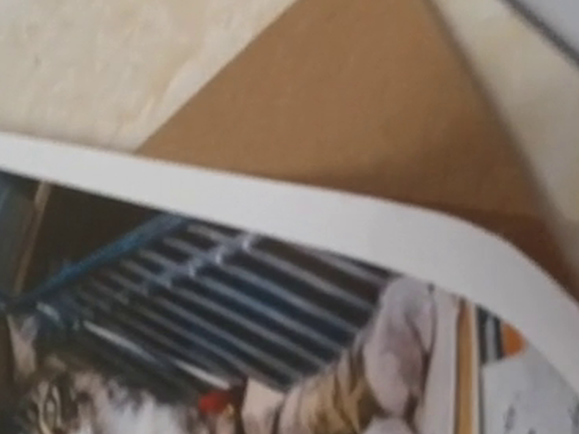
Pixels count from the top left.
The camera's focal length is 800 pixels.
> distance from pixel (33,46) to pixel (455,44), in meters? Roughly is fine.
About 0.25 meters, straight-line.
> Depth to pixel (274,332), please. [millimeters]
Around 233 millimeters.
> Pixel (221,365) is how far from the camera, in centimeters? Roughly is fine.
About 24 centimeters from the camera.
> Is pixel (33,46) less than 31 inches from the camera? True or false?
true
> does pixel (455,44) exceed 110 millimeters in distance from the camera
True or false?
true
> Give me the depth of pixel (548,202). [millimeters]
Somewhere near 188 millimeters.
